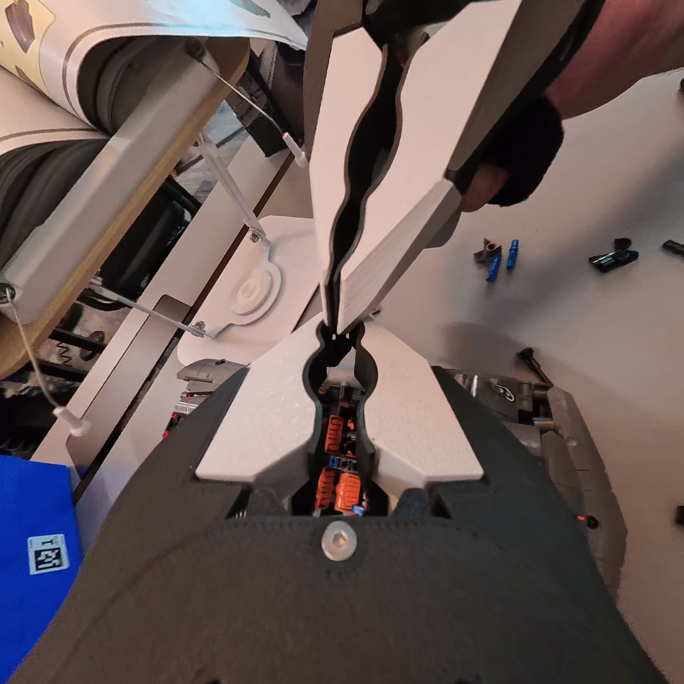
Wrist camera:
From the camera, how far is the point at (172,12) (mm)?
Approximately 163 mm.
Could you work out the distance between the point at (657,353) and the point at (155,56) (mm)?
About 345 mm apart.
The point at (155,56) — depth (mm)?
Roughly 177 mm.
